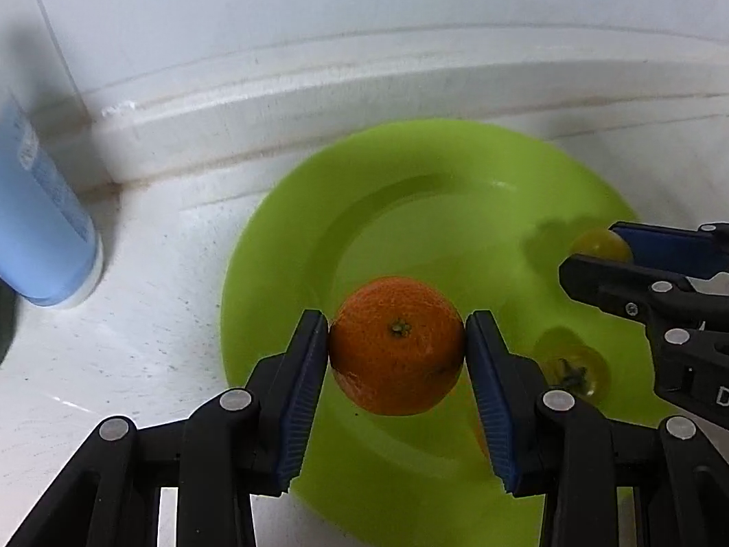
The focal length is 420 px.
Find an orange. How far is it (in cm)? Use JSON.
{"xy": [396, 356], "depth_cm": 10.4}
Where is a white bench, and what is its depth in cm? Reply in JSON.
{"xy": [79, 400], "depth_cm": 14.5}
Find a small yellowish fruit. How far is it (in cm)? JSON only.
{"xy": [597, 242], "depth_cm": 16.0}
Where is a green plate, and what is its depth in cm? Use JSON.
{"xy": [292, 270], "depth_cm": 18.3}
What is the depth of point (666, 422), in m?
0.064
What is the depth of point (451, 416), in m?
0.160
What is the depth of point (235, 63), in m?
0.203
